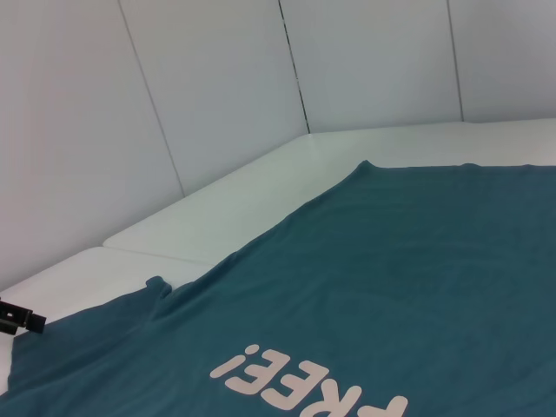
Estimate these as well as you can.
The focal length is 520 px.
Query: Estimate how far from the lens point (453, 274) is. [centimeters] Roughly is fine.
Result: 52 centimeters
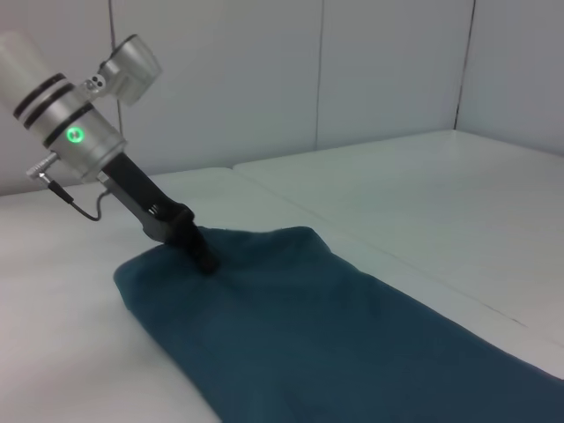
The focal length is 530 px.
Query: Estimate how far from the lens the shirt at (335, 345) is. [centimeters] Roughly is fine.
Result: 46 centimeters
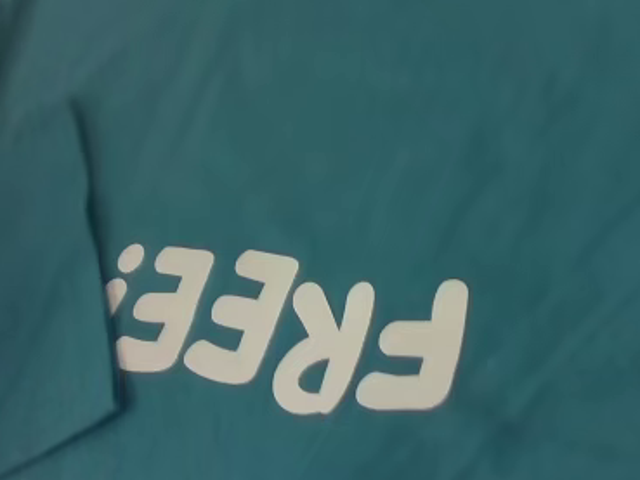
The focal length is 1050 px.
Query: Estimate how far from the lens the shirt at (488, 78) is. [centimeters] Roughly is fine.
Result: 40 centimeters
